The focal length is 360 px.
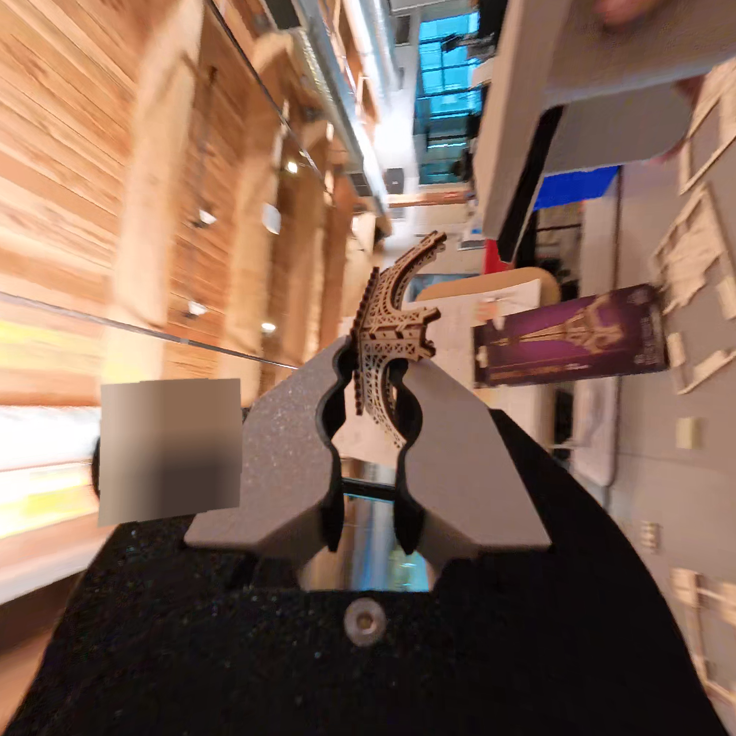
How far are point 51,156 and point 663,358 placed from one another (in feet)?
10.45

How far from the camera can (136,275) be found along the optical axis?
8.450 feet

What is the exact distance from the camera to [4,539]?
1595 millimetres

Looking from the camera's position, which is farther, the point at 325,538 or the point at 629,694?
the point at 325,538

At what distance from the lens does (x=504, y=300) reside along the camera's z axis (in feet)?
1.67

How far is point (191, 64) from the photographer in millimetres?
2799

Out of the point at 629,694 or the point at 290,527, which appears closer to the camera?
the point at 629,694

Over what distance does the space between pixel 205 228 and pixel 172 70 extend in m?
1.18

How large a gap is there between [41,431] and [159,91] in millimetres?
2592

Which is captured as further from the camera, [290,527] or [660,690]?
[290,527]

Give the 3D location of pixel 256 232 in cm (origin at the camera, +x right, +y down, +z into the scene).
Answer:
(-119.3, -143.8, 386.0)

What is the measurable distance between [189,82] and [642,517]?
12.281 feet

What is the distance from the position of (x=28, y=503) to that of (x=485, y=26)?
469.0 cm

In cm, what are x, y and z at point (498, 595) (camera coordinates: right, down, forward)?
(2.1, 3.7, 5.7)

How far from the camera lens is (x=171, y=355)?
318.3 cm

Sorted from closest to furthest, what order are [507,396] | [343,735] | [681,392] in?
[343,735] → [681,392] → [507,396]

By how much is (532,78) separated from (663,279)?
376 mm

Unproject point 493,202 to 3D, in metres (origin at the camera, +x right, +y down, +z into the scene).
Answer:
(0.040, -0.053, 0.116)

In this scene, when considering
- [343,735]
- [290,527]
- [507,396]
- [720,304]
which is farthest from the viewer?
[507,396]

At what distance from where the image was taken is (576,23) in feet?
0.33

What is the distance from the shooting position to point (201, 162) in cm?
339.3

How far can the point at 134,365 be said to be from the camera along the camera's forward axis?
2498 mm

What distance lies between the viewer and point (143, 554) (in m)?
0.06
